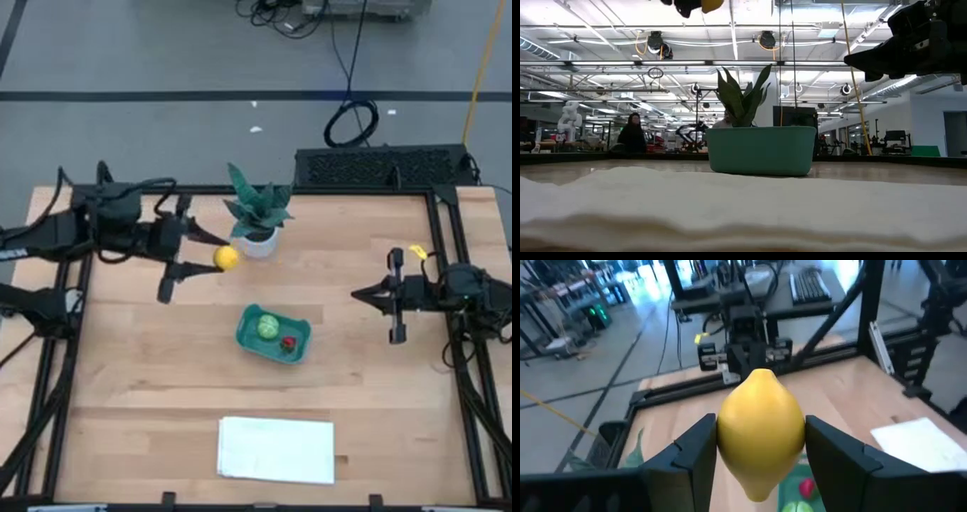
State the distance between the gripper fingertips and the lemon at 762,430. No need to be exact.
Around 2 centimetres.
